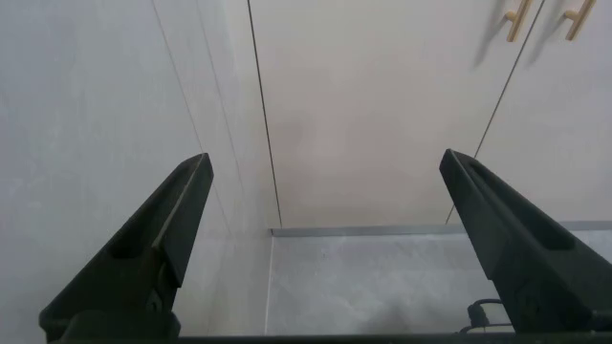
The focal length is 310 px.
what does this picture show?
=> a wrist or hand-held gripper's two black fingers are open in front of pale cabinet doors, with a grey floor below and a pale panel on the left.
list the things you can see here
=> two black gripper fingers, pale cabinet doors, two gold handles, a light grey panel, a grey floor and a bit of something thin and black.
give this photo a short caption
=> open gripper facing pale cabinet doors
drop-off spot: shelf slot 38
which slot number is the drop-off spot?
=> slot 38
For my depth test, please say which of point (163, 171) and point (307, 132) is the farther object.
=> point (307, 132)
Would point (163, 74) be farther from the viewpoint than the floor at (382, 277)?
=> no
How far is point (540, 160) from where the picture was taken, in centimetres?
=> 62.2 cm
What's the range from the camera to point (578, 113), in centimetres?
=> 54.6 cm
